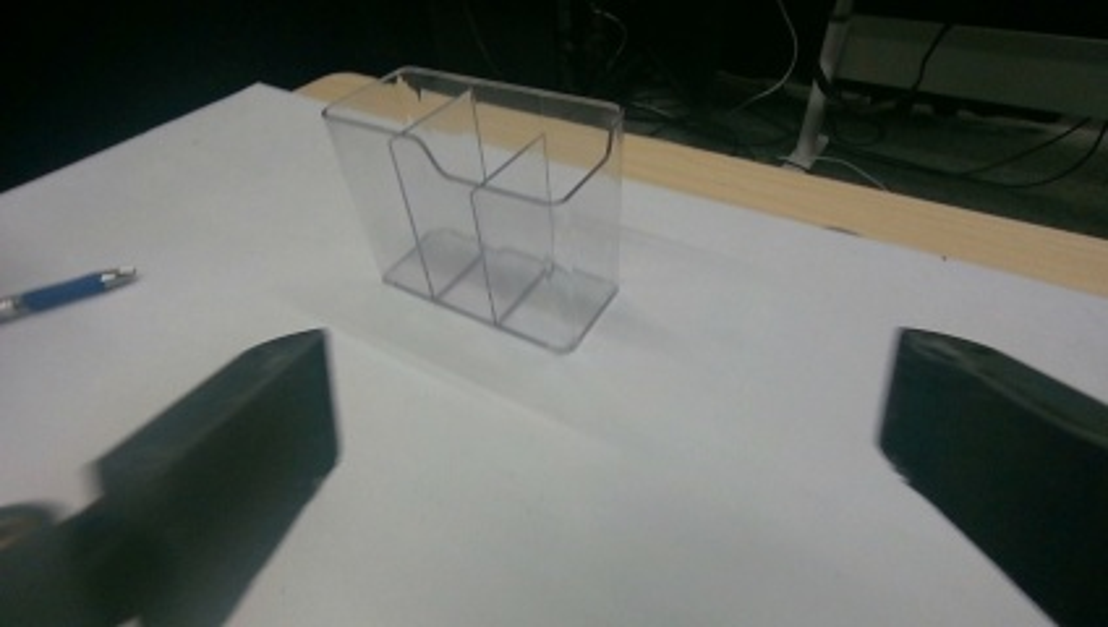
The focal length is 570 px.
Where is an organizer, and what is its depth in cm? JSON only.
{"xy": [479, 160], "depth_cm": 29.9}
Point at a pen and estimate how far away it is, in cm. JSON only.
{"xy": [95, 283], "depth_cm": 32.9}
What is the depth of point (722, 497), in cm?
21.8
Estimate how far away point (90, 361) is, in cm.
29.2
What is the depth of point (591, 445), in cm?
23.9
